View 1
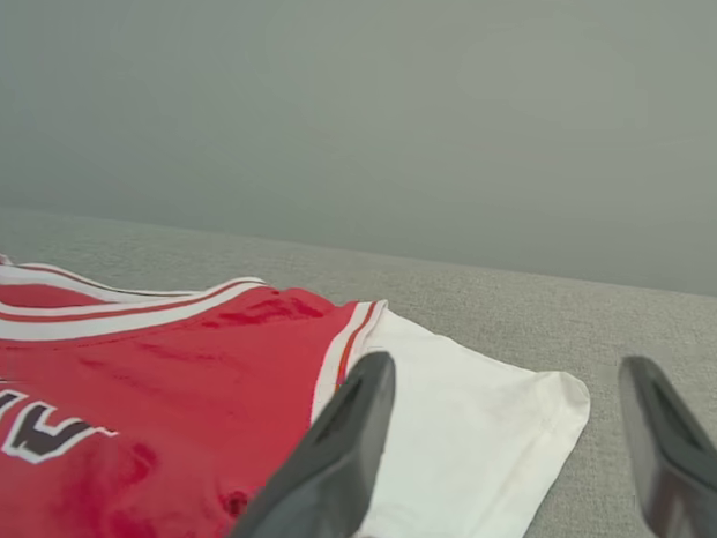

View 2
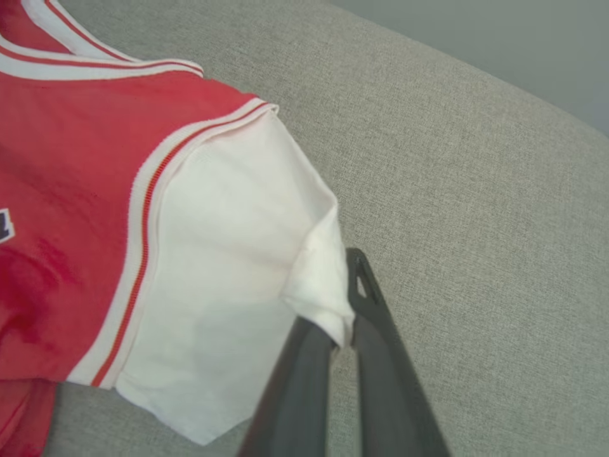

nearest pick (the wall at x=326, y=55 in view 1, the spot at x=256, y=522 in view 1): the spot at x=256, y=522 in view 1
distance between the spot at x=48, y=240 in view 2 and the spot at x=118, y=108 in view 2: 7.4 centimetres
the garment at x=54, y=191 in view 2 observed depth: 15.9 centimetres
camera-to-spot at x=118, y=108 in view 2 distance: 16.7 centimetres
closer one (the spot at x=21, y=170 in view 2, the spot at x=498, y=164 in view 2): the spot at x=21, y=170 in view 2
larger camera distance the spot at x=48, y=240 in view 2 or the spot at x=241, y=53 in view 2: the spot at x=241, y=53 in view 2
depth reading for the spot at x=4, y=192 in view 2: 16.3 centimetres
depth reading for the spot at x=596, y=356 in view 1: 29.0 centimetres
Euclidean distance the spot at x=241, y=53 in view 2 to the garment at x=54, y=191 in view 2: 14.6 centimetres
